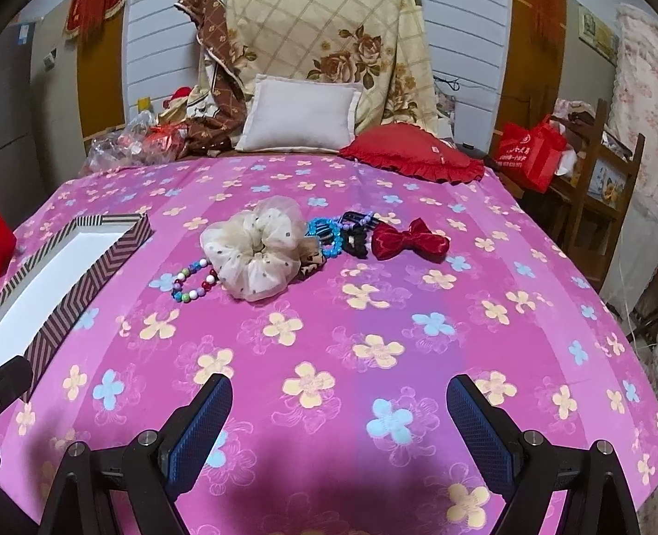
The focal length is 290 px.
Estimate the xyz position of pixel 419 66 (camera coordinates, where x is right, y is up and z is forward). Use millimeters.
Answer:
(326, 761, 835)

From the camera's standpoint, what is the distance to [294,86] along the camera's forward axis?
3.147ft

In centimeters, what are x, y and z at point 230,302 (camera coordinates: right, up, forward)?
(-10.5, -3.5, 28.9)

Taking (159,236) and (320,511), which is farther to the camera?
(159,236)

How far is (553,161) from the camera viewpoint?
827 millimetres

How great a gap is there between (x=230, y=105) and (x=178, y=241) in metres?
0.796

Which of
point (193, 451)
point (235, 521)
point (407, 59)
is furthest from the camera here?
point (407, 59)

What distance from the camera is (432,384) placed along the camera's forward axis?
0.720 feet

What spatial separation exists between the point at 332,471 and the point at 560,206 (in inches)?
47.26

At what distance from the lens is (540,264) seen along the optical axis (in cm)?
40.0

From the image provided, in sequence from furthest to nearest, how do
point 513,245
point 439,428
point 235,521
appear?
point 513,245 → point 439,428 → point 235,521

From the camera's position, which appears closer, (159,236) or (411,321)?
(411,321)

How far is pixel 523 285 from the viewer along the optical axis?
1.127ft

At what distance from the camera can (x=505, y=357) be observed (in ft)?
0.796

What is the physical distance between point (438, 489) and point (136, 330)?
31.3 centimetres

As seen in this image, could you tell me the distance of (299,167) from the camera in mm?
671

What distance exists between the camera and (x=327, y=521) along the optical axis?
12.9 centimetres

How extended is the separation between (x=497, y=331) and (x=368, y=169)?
525 mm

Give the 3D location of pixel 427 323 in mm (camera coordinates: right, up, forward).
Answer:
(102, -57, 279)

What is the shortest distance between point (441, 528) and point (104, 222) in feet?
2.013

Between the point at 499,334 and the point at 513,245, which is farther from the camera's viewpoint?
the point at 513,245

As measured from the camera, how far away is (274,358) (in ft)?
0.774

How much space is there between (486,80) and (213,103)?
1.170 metres
